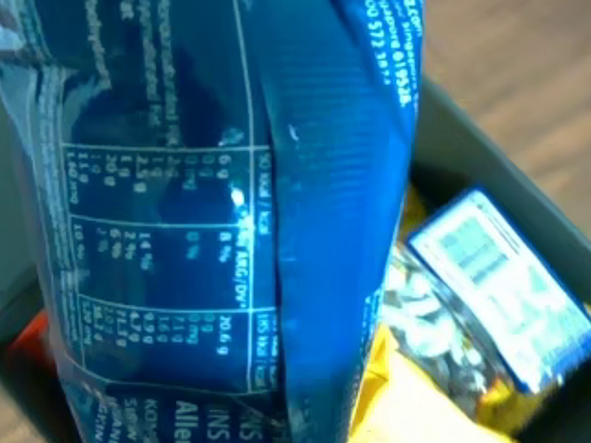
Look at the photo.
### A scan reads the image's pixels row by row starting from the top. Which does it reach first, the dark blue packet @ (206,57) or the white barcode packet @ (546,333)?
The dark blue packet.

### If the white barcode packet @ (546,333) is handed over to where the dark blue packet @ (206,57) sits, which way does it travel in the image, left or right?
Left.

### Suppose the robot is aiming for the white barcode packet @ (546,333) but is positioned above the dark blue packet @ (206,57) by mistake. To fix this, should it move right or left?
Right.

